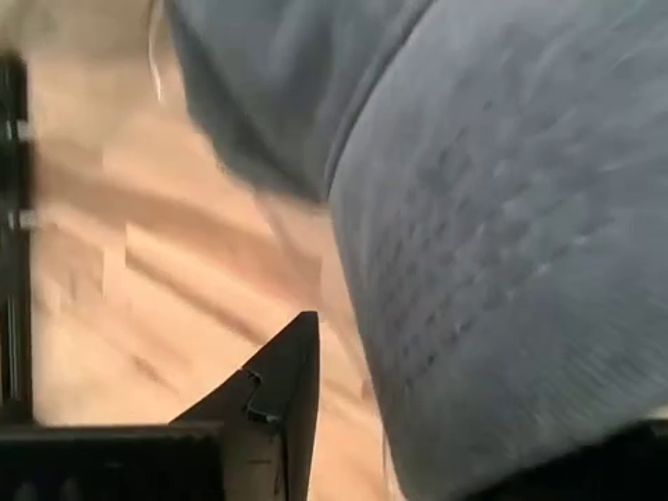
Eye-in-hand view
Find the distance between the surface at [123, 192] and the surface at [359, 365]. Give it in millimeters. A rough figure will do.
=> 292
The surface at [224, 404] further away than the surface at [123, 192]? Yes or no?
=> no
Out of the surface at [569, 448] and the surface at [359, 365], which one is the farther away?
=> surface at [359, 365]
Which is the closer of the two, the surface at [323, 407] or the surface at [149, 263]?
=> surface at [323, 407]
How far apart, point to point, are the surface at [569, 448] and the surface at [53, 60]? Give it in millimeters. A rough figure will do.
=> 585
